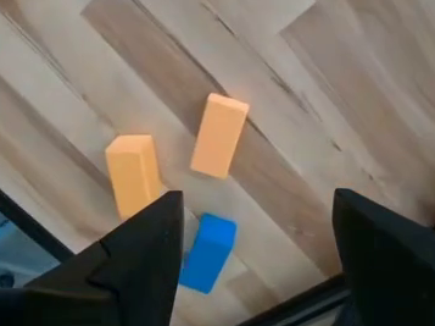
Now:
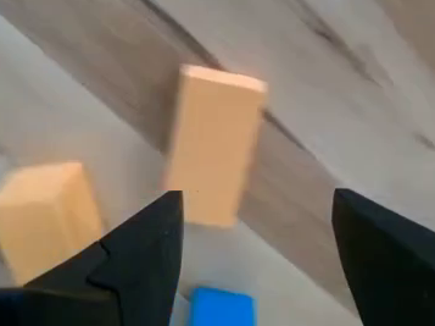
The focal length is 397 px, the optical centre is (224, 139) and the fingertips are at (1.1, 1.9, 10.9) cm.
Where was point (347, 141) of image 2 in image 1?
[292, 140]
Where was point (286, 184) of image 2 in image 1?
[257, 159]
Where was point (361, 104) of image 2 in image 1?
[299, 121]
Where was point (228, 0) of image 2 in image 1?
[233, 63]
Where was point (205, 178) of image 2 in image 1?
[212, 150]
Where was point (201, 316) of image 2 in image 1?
[204, 232]
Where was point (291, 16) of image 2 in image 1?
[264, 74]
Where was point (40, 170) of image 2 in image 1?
[131, 137]
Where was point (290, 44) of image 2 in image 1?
[263, 88]
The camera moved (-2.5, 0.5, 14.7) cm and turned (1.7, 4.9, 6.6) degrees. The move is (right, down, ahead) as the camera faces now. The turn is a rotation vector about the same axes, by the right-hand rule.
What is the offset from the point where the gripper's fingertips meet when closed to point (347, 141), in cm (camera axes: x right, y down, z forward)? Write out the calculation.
In image 1: (292, 140)
Lens distortion: small
With the camera's turn undone = (292, 140) rotated by (-1.7, -4.9, -6.6) degrees = (258, 146)
Parallax in x = 258 − 347 = -89 px
Pixels from centre = 258 − 224 = 34 px
Depth = (focal length × move right − pixels from centre × move ahead) ÷ parallax = (397 × (-2.5) − 34 × 14.7) ÷ (-89) = (-992.5 − 499.8) ÷ (-89) = -1492.3 ÷ (-89) = 16.8 cm
Right of the camera = (x − centre x) × depth ÷ focal length = (347 − 224) × 16.8 ÷ 397 = 5.2 cm
Down from the camera = (y − centre y) × depth ÷ focal length = (141 − 139) × 16.8 ÷ 397 = 0.1 cm
Offset = (right, down, depth) − fingertips = (5.2, 0.1, 16.8) − (1.1, 1.9, 10.9) = (4.1, -1.8, 5.9) cm
Would the fingertips close on that exact spot? no
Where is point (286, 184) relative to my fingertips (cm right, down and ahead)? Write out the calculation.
In image 1: (257, 159)
Lens distortion: small
With the camera's turn undone = (257, 159) rotated by (-1.7, -4.9, -6.6) degrees = (226, 169)
Parallax in x = 226 − 286 = -60 px
Pixels from centre = 226 − 224 = 2 px
Depth = (focal length × move right − pixels from centre × move ahead) ÷ parallax = (397 × (-2.5) − 2 × 14.7) ÷ (-60) = (-992.5 − 29.4) ÷ (-60) = -1021.9 ÷ (-60) = 17.0 cm
Right of the camera = (x − centre x) × depth ÷ focal length = (286 − 224) × 17.0 ÷ 397 = 2.7 cm
Down from the camera = (y − centre y) × depth ÷ focal length = (184 − 139) × 17.0 ÷ 397 = 1.9 cm
Offset = (right, down, depth) − fingertips = (2.7, 1.9, 17.0) − (1.1, 1.9, 10.9) = (1.6, 0.0, 6.1) cm
Would the fingertips close on that exact spot? no
